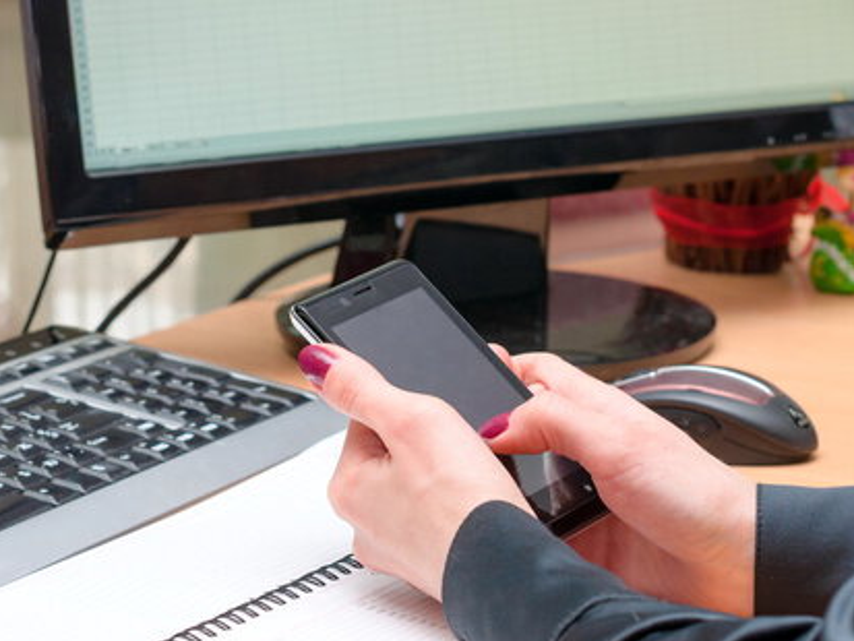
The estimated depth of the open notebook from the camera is 1043 millimeters.
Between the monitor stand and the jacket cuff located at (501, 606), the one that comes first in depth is the jacket cuff.
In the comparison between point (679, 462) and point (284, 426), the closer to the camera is point (679, 462).
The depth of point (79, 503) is 1154 millimeters.
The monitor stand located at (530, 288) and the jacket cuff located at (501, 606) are 557 millimeters apart.
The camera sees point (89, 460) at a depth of 1194 millimeters.
